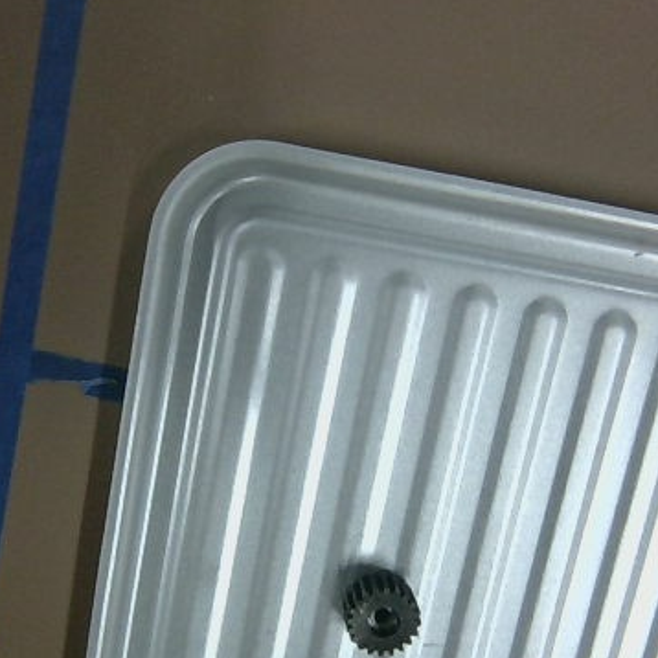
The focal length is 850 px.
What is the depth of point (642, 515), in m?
0.251
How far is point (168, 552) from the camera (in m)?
0.248
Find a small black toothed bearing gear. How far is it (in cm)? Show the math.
Pixel: (381, 612)
Edge pixels: (362, 576), (398, 647)
Size in pixels = √((398 - 362)² + (647 - 576)²) = 80 px
Physical size ≈ 2.2 cm
Distance from the camera = focal length · physical size / size in pixels = 850 · 2.2 / 80 = 23.4 cm
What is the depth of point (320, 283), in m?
0.235
